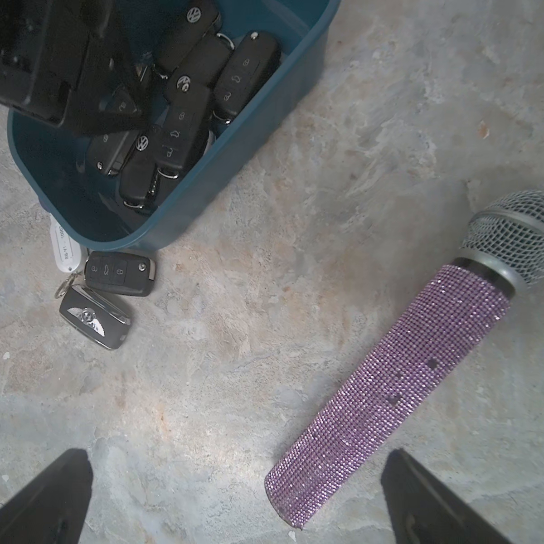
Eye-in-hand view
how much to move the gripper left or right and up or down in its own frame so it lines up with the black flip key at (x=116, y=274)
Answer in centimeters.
10.6 left and 2.4 down
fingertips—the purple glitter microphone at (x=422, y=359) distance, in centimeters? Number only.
13.9
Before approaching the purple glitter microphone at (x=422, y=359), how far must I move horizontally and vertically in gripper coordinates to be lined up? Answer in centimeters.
11.0 right and 2.9 down
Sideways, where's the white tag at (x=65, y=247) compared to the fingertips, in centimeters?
16.4 left
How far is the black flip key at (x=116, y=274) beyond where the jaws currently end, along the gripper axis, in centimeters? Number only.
18.1
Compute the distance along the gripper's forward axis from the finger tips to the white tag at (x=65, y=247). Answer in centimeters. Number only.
21.1
